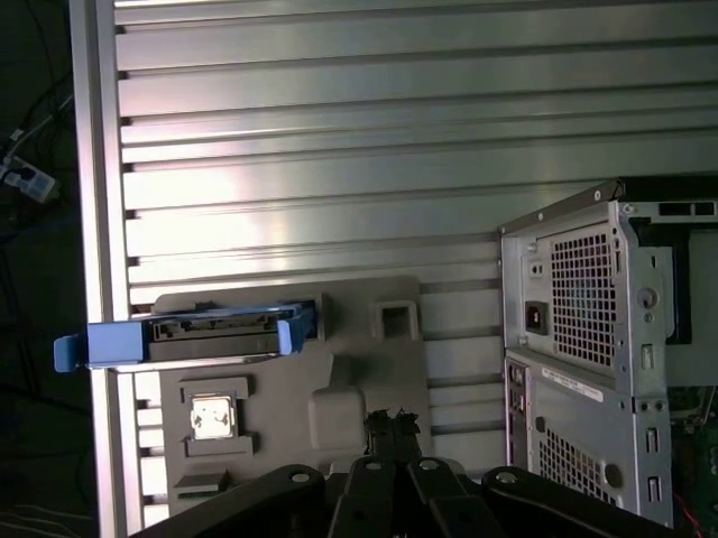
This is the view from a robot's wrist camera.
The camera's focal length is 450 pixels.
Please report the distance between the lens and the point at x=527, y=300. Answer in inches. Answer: 13.7 in
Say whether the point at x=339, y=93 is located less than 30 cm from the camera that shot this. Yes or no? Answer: no
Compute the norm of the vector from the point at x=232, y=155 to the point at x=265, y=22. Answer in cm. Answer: 11.8 cm
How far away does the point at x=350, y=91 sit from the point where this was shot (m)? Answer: 0.378 m
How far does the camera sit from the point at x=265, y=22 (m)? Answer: 0.378 m
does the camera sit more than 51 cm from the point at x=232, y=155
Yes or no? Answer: no
